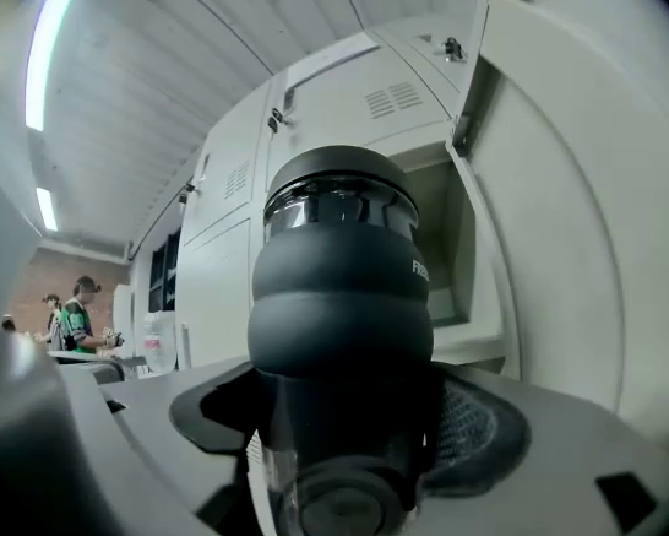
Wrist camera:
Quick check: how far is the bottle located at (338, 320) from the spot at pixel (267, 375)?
0.048 metres
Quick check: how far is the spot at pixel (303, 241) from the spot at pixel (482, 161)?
0.176 metres
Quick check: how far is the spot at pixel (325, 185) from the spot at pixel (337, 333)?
0.071 metres
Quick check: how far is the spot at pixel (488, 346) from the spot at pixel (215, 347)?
0.384 metres
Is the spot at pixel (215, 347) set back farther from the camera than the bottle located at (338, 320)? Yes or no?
yes
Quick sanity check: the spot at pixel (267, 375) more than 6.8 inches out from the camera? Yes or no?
no
